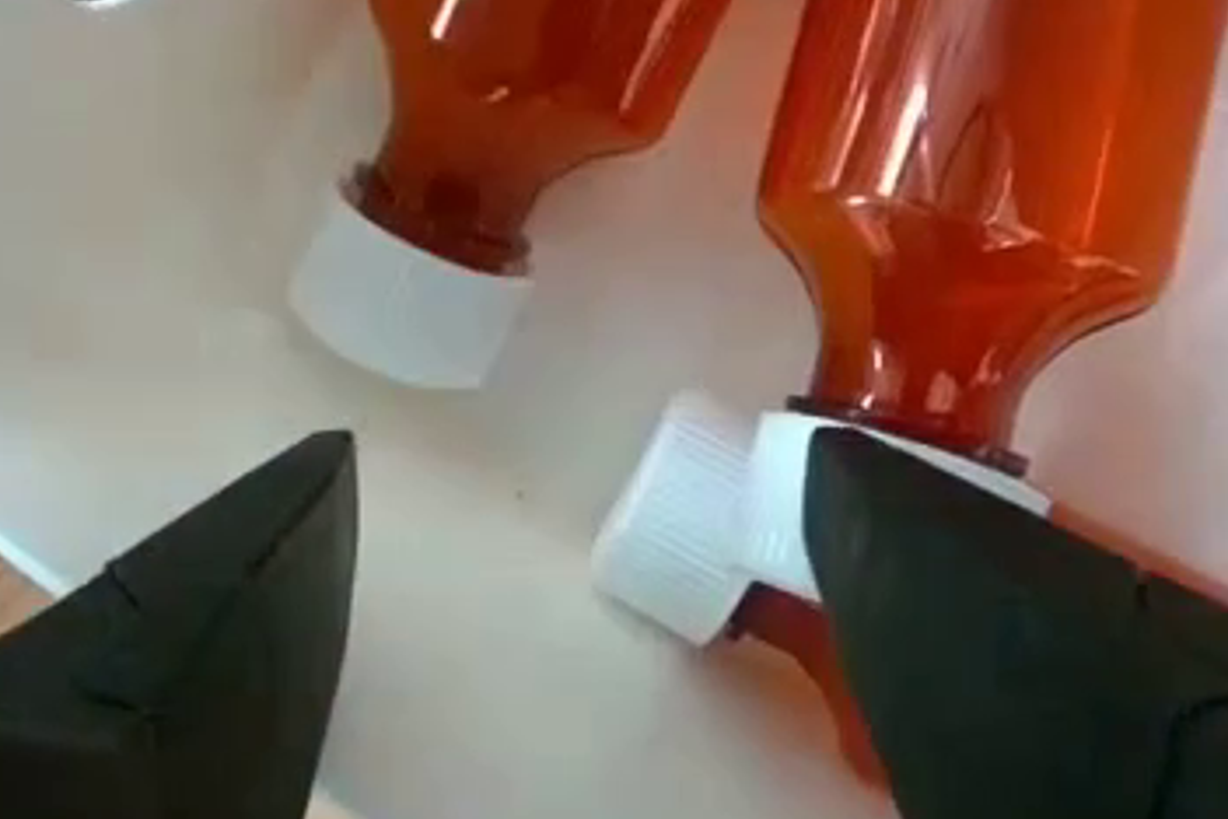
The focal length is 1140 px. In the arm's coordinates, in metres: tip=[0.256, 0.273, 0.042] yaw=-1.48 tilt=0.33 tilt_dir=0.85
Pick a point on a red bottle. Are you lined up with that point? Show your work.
Red bottle: pixel (995, 92)
Going straight down, the gripper lands at: (648, 366)
Offset right in the picture ~ 0.037 m
Offset up in the picture ~ 0.036 m
Picture right, in the arm's axes = (cos(yaw), sin(yaw)) = (cos(-1.48), sin(-1.48)) = (0.091, -0.996)
Picture up, in the arm's axes = (-sin(yaw), cos(yaw)) = (0.996, 0.091)
Move = offset right * picture right + offset up * picture up = 0.037 * (0.091, -0.996) + 0.036 * (0.996, 0.091) = (0.039, -0.034) m
Goal = tip + move = (0.256, 0.273) + (0.039, -0.034) = (0.295, 0.239) m
Length of the move = sqrt(0.039**2 + (-0.034)**2) = 0.052 m
Lined up (within 0.02 m)? 0.052 >= 0.02, so no
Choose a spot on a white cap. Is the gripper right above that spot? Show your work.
White cap: pixel (414, 316)
Going straight down, the gripper lands at: (648, 366)
Offset right in the picture ~ -0.024 m
Offset up in the picture ~ 0.010 m
Picture right, in the arm's axes = (cos(yaw), sin(yaw)) = (cos(-1.48), sin(-1.48)) = (0.091, -0.996)
Picture up, in the arm's axes = (-sin(yaw), cos(yaw)) = (0.996, 0.091)
Move = offset right * picture right + offset up * picture up = -0.024 * (0.091, -0.996) + 0.010 * (0.996, 0.091) = (0.008, 0.025) m
Goal = tip + move = (0.256, 0.273) + (0.008, 0.025) = (0.264, 0.298) m
Length of the move = sqrt(0.008**2 + 0.025**2) = 0.026 m
Lined up (within 0.02 m)? 0.026 >= 0.02, so no
